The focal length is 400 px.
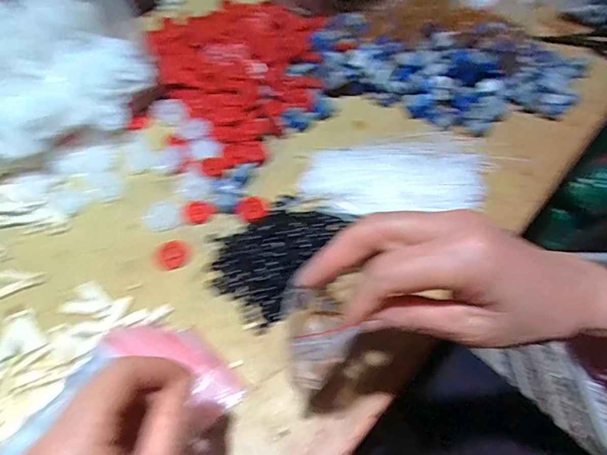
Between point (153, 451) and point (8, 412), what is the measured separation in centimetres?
19.6

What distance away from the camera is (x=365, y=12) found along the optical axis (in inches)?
24.31

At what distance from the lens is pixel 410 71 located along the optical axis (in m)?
0.544

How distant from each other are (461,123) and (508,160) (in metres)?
0.074

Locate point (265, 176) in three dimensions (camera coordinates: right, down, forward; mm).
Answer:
(-45, -60, 475)

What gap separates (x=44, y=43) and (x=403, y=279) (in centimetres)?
51.4

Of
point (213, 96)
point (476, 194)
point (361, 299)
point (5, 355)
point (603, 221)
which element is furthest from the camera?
point (603, 221)

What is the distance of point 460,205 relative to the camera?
1.471ft

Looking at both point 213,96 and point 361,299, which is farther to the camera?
point 213,96

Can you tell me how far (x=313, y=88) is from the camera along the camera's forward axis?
1.803 ft

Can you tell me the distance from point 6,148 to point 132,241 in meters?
0.183

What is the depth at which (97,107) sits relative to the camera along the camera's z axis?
0.482 metres

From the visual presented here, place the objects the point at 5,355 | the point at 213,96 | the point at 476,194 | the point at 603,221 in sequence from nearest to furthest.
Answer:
the point at 5,355 → the point at 476,194 → the point at 213,96 → the point at 603,221

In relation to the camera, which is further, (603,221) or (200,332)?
(603,221)

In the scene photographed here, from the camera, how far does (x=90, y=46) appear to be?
49.3 cm

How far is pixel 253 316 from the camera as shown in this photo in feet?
1.211

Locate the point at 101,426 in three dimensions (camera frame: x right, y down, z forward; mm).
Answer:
(-95, 94, 191)

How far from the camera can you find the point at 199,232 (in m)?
0.428

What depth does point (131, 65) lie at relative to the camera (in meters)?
0.504

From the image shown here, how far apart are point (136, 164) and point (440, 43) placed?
427mm

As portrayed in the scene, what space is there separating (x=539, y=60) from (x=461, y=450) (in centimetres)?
52.5

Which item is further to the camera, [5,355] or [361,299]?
[5,355]

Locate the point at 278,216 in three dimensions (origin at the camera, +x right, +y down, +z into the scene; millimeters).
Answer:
(-27, -12, 437)
